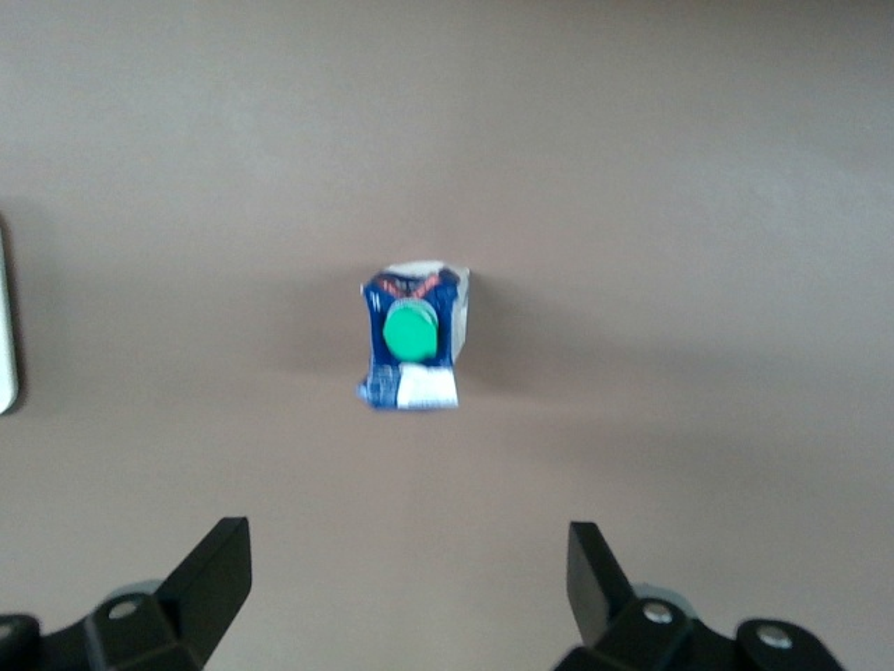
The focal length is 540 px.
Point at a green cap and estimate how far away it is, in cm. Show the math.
Location: (411, 322)
Opposite edges: (409, 299), (409, 361)
Apparent size = 361 - 299 = 62 px
Physical size ≈ 3.6 cm
Depth = focal length * physical size / apparent size = 540 * 3.6 / 62 = 31.4 cm
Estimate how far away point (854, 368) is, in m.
0.505
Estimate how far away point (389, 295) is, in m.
0.330
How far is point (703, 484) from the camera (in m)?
0.535
